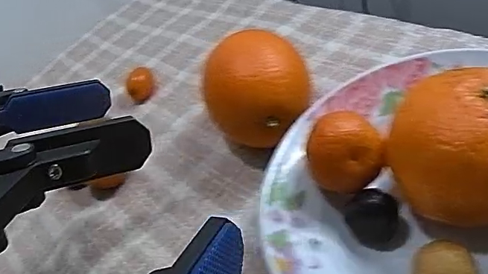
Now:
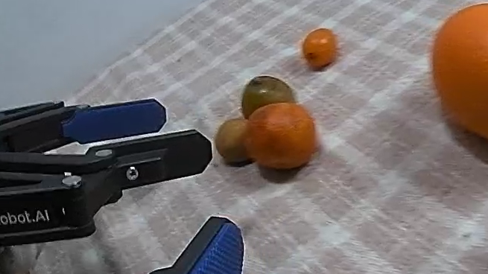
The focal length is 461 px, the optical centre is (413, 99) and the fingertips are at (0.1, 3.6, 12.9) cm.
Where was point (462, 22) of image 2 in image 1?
[220, 50]
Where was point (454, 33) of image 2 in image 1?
[211, 61]
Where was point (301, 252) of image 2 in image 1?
[112, 251]
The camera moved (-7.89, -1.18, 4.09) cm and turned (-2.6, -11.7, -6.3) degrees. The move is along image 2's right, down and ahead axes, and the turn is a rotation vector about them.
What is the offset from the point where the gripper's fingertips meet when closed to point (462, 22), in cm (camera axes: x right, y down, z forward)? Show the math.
Match in image 1: (220, 50)
Lens distortion: too large to triangulate
Estimated depth ≈ 21.9 cm
Right of the camera = (x - centre x) * depth / focal length = (462 - 413) * 21.9 / 461 = 2.3 cm
Down from the camera = (y - centre y) * depth / focal length = (22 - 99) * 21.9 / 461 = -3.7 cm
From the fingertips = (right, down, depth) - fingertips = (2.3, -3.7, 21.9) - (0.1, 3.6, 12.9) = (2.2, -7.3, 9.0) cm
Is that point where the fingertips would close? no
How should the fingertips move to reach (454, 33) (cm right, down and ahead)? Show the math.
Match in image 1: (211, 61)
Lens distortion: too large to triangulate
Estimated depth ≈ 21.9 cm
Right of the camera = (x - centre x) * depth / focal length = (454 - 413) * 21.9 / 461 = 1.9 cm
Down from the camera = (y - centre y) * depth / focal length = (33 - 99) * 21.9 / 461 = -3.1 cm
From the fingertips = (right, down, depth) - fingertips = (1.9, -3.1, 21.9) - (0.1, 3.6, 12.9) = (1.8, -6.7, 9.0) cm
Is that point where the fingertips would close? no
